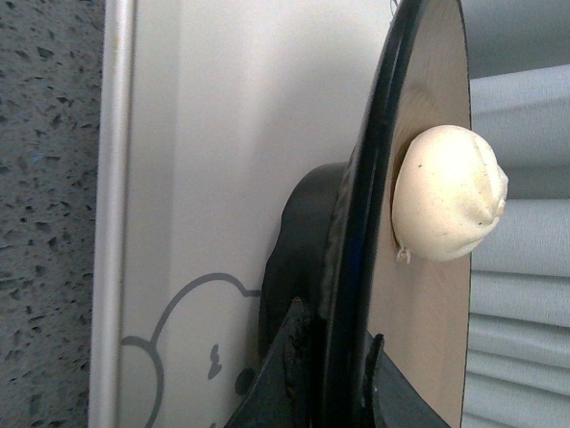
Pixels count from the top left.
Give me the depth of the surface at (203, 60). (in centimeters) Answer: 11.8 centimeters
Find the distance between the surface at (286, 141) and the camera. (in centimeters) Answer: 15.4 centimeters
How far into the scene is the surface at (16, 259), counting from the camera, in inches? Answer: 3.1 inches
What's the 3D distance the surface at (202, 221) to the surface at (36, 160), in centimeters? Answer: 4.6 centimeters
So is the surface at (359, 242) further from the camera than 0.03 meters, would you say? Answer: yes
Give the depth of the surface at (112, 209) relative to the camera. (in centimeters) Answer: 8.8 centimeters
